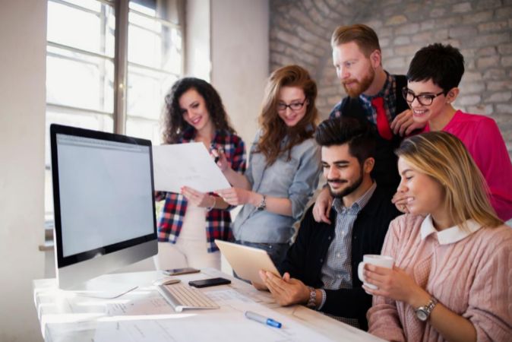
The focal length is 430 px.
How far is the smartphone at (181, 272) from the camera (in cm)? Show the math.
Edge pixels: (163, 273), (200, 270)
Real span parallel to the image plane: about 14.0 cm
Span in the image = sqrt((200 - 163)^2 + (273 - 270)^2) = 37 px
Depth = focal length * real span / span in the image = 430 * 14.0 / 37 = 162.7 cm
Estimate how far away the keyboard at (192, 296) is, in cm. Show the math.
Edge pixels: (158, 286), (218, 307)
Real span parallel to the image plane: about 18.1 cm
Span in the image = sqrt((218 - 158)^2 + (307 - 286)^2) = 64 px
Depth = focal length * real span / span in the image = 430 * 18.1 / 64 = 121.6 cm
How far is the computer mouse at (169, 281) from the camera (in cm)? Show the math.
Edge pixels: (154, 282), (181, 280)
Real span parallel to the image plane: about 9.0 cm
Span in the image = sqrt((181 - 154)^2 + (282 - 280)^2) = 27 px
Depth = focal length * real span / span in the image = 430 * 9.0 / 27 = 143.3 cm
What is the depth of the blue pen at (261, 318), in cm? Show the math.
Edge pixels: (244, 313), (282, 326)
Real span parallel to the image plane: about 9.5 cm
Span in the image = sqrt((282 - 244)^2 + (326 - 313)^2) = 40 px
Depth = focal length * real span / span in the image = 430 * 9.5 / 40 = 102.1 cm
